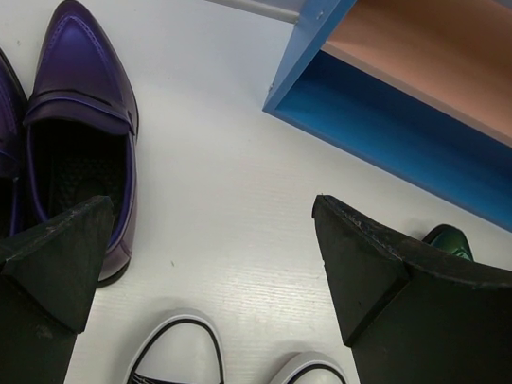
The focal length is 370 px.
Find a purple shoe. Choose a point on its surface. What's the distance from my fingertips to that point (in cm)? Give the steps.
Where the fingertips would meet: at (212, 202), depth ≈ 14.9 cm
Purple shoe: at (82, 114), depth ≈ 30.7 cm
Forward = object depth − fingertip depth = 30.7 − 14.9 = 15.8 cm
Right of the fingertips ≈ -11.4 cm
Down from the fingertips ≈ -5.5 cm
Straight-line distance = √(forward² + right² + down²) = √(15.8² + (-11.4)² + (-5.5)²) = 20.2 cm
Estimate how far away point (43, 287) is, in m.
0.10
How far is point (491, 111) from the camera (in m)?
0.37
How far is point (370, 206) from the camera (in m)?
0.46
